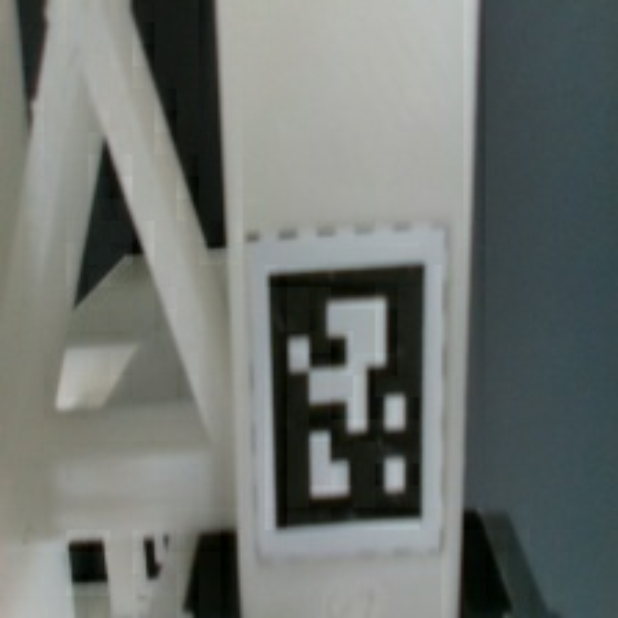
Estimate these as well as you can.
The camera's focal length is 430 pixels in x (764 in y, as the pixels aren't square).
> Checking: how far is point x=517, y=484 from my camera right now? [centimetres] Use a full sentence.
The range from the camera to point x=517, y=484 is 21.8 cm.
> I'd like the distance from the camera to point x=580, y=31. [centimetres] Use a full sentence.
Point x=580, y=31 has a depth from the camera of 18.5 cm.
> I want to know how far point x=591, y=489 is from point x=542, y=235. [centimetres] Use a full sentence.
The distance of point x=591, y=489 from point x=542, y=235 is about 8.0 cm.
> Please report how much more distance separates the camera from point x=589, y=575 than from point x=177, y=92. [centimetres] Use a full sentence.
The depth of point x=589, y=575 exceeds that of point x=177, y=92 by 3.7 cm.
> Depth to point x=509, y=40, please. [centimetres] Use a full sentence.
Point x=509, y=40 lies at roughly 18.6 cm from the camera.
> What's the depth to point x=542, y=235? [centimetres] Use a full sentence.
Point x=542, y=235 is at a depth of 19.9 cm.
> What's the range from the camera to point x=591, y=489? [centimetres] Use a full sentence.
In this image, the depth of point x=591, y=489 is roughly 21.8 cm.
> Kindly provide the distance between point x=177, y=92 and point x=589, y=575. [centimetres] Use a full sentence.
The real-world distance between point x=177, y=92 and point x=589, y=575 is approximately 24.2 cm.
